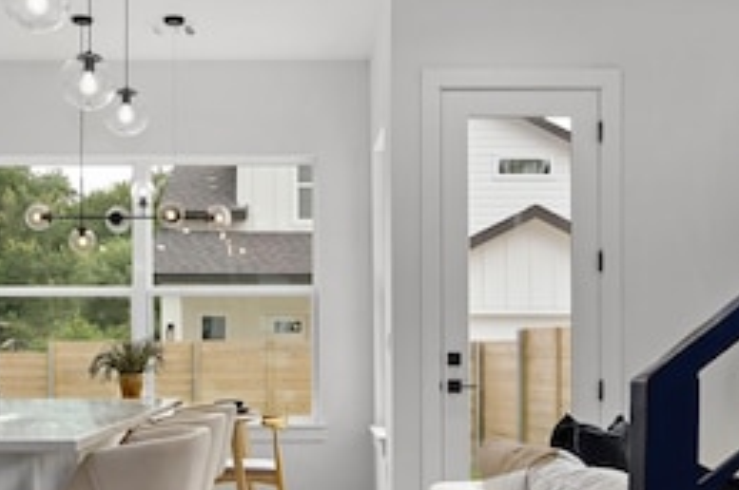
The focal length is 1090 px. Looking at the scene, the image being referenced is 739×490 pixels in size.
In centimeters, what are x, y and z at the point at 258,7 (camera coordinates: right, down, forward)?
(-62, -128, 609)

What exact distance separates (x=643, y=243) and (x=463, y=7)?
150 centimetres

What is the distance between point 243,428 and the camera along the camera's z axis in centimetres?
595

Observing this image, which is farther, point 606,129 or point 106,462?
point 606,129

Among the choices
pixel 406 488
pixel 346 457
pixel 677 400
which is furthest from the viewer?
pixel 346 457

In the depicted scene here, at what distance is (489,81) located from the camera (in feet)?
18.4

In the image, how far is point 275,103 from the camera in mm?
7188

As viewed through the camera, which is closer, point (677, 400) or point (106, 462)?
point (677, 400)

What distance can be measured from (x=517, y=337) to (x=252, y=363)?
2236mm

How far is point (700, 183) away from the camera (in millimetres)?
5698

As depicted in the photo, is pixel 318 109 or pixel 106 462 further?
pixel 318 109

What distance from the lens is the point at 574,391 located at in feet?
18.0

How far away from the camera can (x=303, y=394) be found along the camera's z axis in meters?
7.06

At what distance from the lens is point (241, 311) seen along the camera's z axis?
23.5 feet

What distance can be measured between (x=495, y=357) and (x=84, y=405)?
211 centimetres

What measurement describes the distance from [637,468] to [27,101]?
671cm

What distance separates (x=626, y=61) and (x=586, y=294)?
3.93 ft

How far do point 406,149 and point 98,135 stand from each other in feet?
8.21

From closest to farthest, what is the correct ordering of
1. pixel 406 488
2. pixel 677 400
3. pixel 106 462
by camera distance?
pixel 677 400, pixel 106 462, pixel 406 488

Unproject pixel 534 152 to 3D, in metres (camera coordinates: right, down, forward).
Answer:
(0.83, -0.45, 5.63)

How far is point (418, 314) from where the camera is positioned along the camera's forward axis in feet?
17.9

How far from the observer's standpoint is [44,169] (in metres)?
7.19

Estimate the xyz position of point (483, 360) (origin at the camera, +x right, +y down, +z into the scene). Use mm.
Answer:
(571, 588, 5485)
